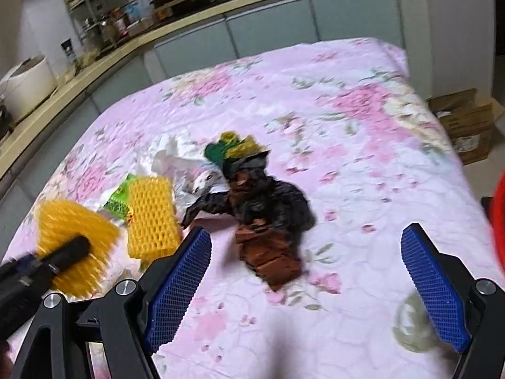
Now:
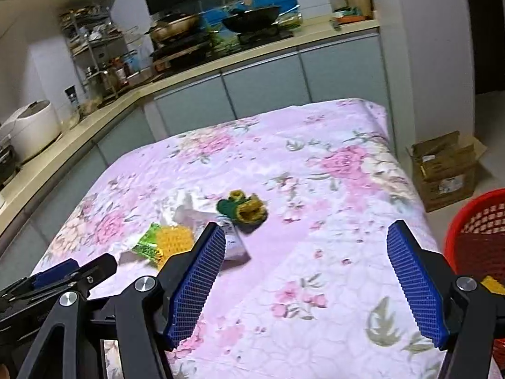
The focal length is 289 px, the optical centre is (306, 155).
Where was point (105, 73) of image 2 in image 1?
[104, 24]
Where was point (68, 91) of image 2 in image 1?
[64, 45]
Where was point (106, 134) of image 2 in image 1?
[101, 85]
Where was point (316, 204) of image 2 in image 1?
[327, 150]
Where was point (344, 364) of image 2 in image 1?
[362, 377]
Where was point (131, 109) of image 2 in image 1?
[129, 58]
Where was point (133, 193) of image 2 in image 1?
[119, 143]
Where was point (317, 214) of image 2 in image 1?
[329, 162]
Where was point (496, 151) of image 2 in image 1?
out of view
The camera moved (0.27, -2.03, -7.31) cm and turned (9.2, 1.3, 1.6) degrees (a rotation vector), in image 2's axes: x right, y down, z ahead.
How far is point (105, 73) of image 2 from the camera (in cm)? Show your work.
In image 1: (104, 24)
Lens distortion: too large to triangulate
Depth by eye ≈ 120.7 cm
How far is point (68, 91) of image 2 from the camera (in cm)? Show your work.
In image 1: (64, 45)
Lens distortion: too large to triangulate
Depth by eye ≈ 100.9 cm
